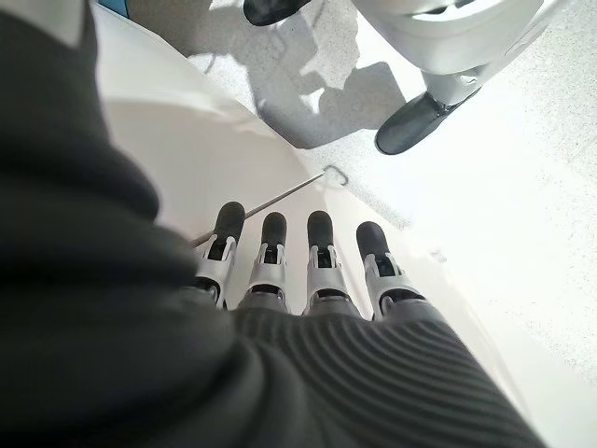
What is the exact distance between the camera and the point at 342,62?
0.464 m

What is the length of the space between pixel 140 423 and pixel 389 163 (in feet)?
1.774

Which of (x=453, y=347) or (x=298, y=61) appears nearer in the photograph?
(x=453, y=347)

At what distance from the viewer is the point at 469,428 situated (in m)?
0.050

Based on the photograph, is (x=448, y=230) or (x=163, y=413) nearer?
(x=163, y=413)

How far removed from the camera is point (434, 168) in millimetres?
494

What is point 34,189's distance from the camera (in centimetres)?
4.6

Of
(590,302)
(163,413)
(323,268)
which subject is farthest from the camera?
(590,302)

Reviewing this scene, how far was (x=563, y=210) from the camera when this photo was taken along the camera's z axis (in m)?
0.450

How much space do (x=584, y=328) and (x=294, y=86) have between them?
0.644 metres

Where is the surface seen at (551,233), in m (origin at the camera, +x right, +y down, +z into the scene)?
(0.463, 0.011, 0.457)

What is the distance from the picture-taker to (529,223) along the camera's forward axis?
0.465 m

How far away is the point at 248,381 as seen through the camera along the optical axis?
2.07 inches

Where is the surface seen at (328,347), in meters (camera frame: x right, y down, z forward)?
(0.012, 0.027, 0.062)

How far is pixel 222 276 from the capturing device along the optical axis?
3.69 inches

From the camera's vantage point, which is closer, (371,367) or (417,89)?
(371,367)

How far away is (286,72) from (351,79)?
0.114 meters

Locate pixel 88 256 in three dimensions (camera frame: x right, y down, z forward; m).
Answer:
(-0.033, 0.005, 0.049)

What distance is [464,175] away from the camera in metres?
0.484

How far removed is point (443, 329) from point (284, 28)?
54.8cm

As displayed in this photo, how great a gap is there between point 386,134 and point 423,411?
19.93 inches

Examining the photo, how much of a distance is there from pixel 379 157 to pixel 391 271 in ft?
1.515

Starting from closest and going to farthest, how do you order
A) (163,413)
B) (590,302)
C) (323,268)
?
(163,413) → (323,268) → (590,302)
